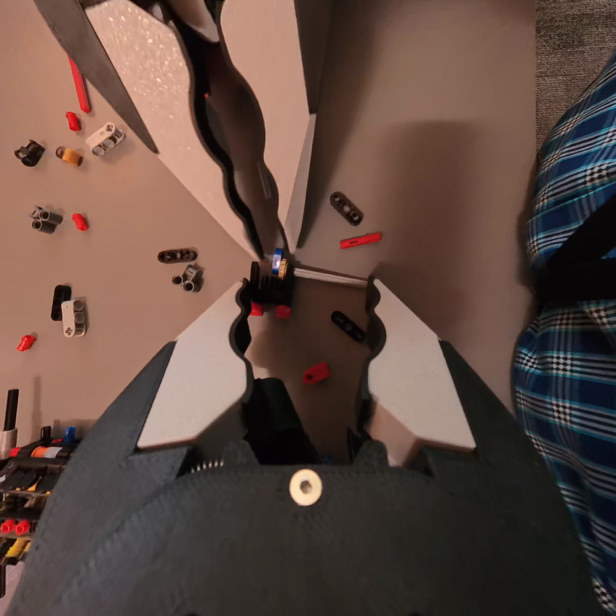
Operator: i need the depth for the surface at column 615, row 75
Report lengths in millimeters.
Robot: 117 mm
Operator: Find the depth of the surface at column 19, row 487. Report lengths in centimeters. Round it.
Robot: 13 cm
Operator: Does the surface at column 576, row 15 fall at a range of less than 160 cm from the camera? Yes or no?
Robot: yes
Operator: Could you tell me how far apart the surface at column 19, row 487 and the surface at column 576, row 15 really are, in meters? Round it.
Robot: 1.63 m
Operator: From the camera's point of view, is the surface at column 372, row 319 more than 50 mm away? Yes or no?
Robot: yes
